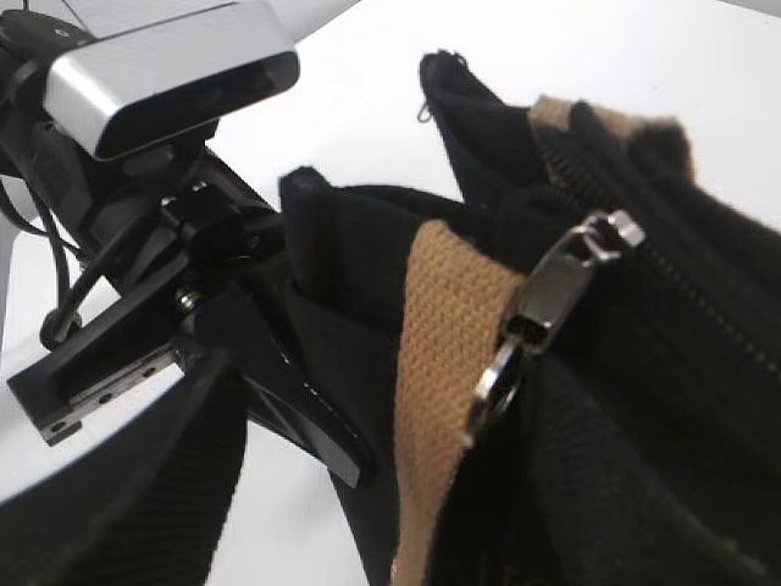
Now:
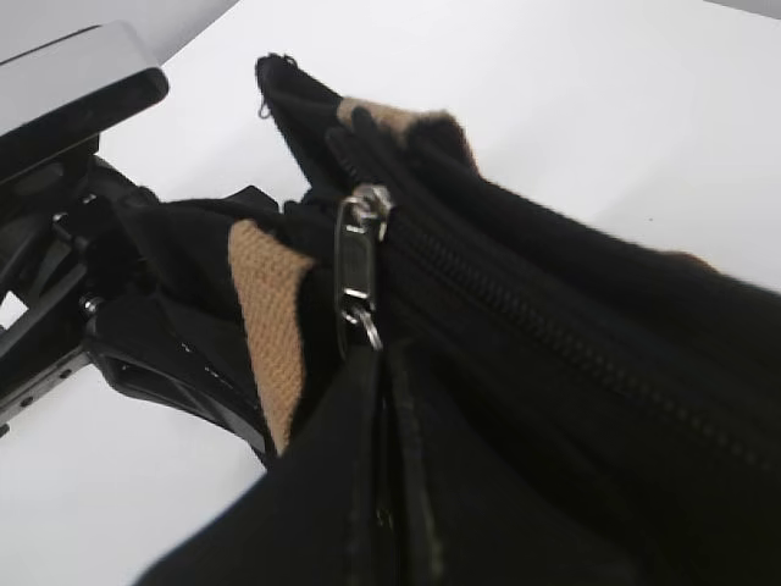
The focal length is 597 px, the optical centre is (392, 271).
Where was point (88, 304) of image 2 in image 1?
[185, 299]
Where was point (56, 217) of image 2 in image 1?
[164, 202]
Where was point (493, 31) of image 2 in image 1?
[622, 54]
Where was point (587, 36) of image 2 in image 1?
[733, 65]
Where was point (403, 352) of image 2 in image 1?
moved
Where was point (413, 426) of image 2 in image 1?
on the gripper
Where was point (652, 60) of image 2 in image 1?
out of view
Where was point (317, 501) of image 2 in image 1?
on the gripper
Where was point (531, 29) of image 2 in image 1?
[666, 55]
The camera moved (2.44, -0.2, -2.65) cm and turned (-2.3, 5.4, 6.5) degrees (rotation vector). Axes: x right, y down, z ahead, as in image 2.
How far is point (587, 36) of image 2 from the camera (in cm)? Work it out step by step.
Same point in image 1: (733, 65)
Lens distortion: small
Corrected for the turn = (733, 65) rotated by (2.3, -5.4, -6.5) degrees = (641, 15)
Parallax in x = 641 - 587 = 54 px
Pixels from centre = 641 - 392 = 249 px
Depth = (focal length · move right - pixels from centre · move ahead) / parallax = (597 · 2.44 - 249 · (-2.65)) / 54 = (1456.68 - (-659.85)) / 54 = 2116.53 / 54 = 39.2 cm
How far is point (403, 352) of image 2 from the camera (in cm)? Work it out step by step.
Same point in image 1: it moved, so can't triangulate
Depth ≈ 10.6 cm
